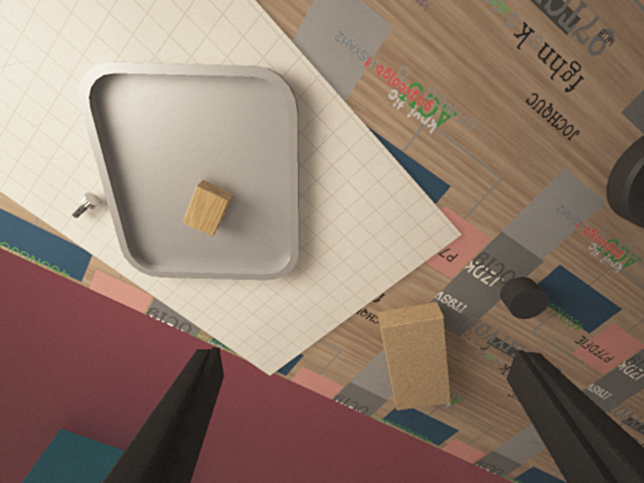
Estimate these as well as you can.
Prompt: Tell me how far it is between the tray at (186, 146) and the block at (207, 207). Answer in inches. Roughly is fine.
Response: About 2 in.

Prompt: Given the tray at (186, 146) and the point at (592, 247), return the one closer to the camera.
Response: Looks like the tray at (186, 146).

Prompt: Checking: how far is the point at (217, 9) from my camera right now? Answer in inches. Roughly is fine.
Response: 10 in or so.

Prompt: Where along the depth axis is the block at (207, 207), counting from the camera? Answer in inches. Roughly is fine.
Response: 12 in from the camera.

